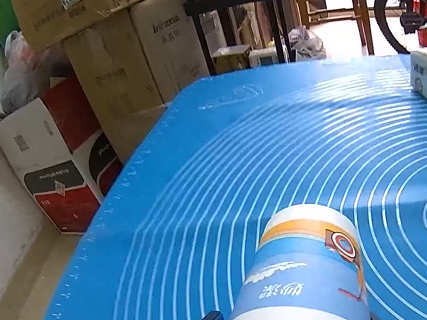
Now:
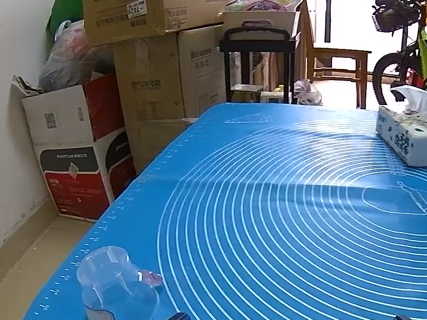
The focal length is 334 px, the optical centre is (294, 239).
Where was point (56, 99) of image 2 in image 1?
[19, 119]
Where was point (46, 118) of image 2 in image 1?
[17, 141]
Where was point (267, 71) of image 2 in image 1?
[256, 25]
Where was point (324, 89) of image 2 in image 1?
[323, 34]
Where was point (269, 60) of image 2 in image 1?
[255, 12]
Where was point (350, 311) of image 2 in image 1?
out of view
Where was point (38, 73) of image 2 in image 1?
out of view
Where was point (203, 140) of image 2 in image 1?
[170, 147]
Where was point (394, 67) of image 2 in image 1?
out of view
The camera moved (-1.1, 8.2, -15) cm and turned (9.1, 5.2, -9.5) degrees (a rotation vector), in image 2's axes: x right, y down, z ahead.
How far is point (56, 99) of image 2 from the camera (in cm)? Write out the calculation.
In image 1: (19, 119)
Lens distortion: too large to triangulate
Estimated depth ~ 76.3 cm
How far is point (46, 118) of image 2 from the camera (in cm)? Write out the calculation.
In image 1: (17, 141)
Lens distortion: too large to triangulate
Estimated depth ~ 81.1 cm
